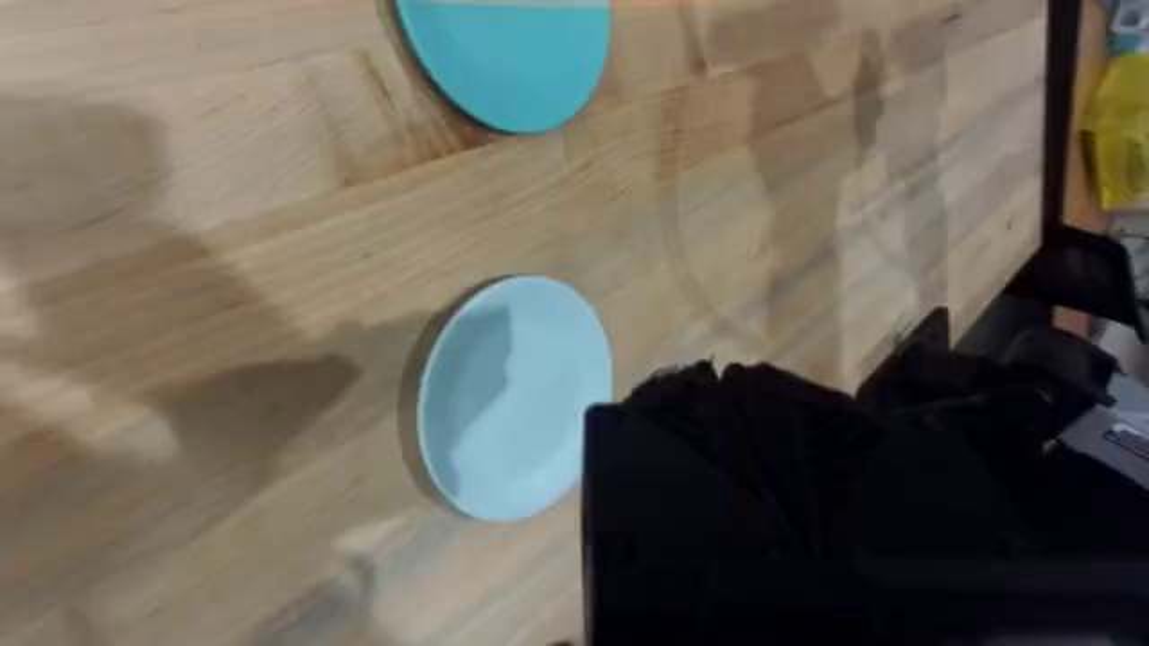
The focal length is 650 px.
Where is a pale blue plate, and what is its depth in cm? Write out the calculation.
Pixel: (516, 374)
Edge pixels: (466, 512), (555, 282)
Size in the image = √((555 - 466)² + (512 - 282)²) = 247 px
Physical size ≈ 11.3 cm
Distance from the camera = focal length · physical size / size in the image = 650 · 11.3 / 247 = 29.7 cm
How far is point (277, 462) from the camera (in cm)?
24.0
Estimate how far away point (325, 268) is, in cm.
24.5
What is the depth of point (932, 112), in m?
0.62
